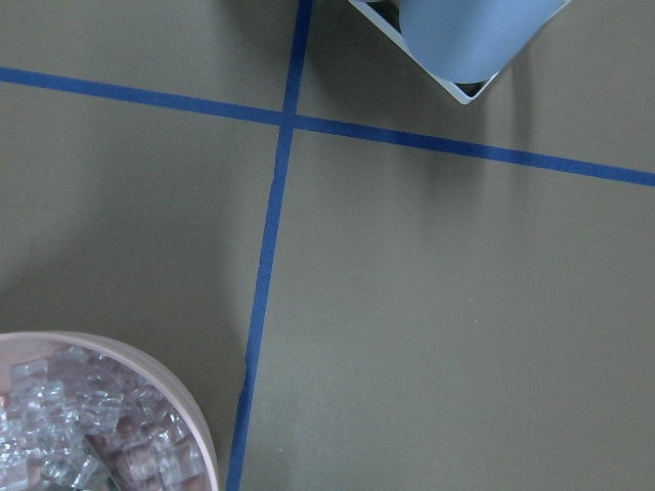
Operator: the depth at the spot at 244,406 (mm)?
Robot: 356 mm
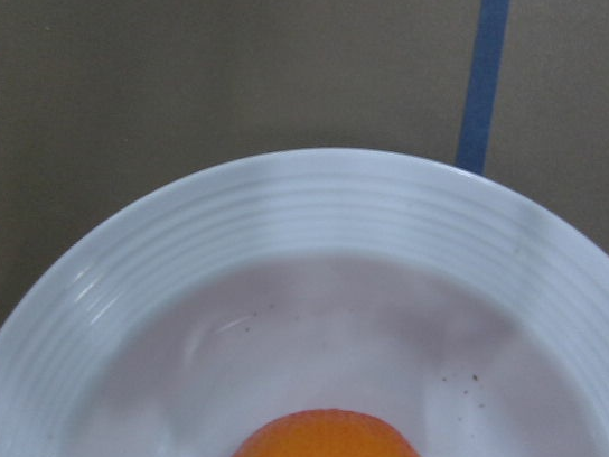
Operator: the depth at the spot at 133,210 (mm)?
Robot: 145 mm
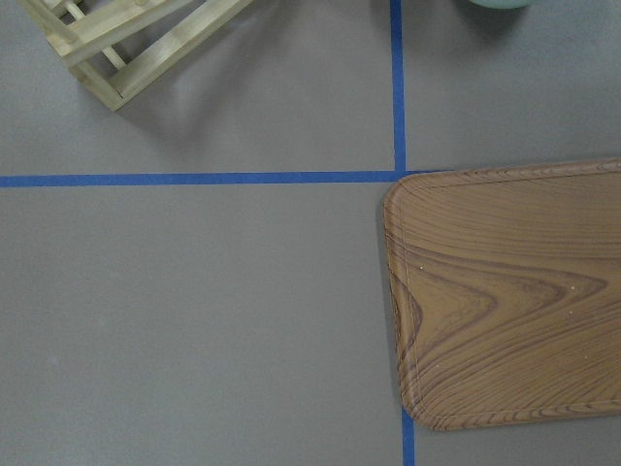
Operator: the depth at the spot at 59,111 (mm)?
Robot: 407 mm
